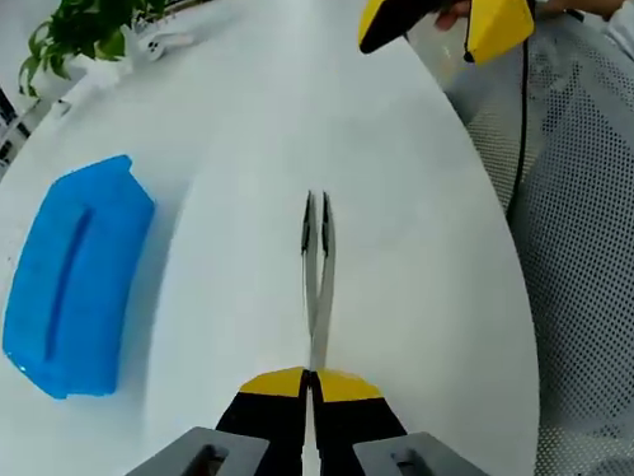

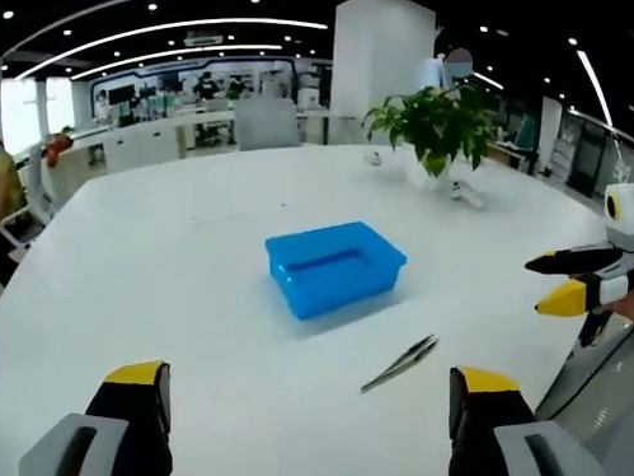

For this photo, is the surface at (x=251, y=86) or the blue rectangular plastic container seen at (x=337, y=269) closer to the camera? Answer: the blue rectangular plastic container seen at (x=337, y=269)
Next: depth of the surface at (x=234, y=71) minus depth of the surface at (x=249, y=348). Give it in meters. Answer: 4.044 metres
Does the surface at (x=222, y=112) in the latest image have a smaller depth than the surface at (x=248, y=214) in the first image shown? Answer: nope
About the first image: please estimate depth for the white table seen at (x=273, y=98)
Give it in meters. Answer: 0.247 metres
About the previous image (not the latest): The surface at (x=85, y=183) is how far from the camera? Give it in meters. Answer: 0.163 metres
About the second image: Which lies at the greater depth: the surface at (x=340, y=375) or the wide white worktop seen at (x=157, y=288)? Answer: the wide white worktop seen at (x=157, y=288)
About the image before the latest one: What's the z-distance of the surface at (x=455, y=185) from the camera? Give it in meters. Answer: 0.174 metres
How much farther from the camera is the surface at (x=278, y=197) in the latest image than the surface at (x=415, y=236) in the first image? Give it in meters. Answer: 0.485 metres
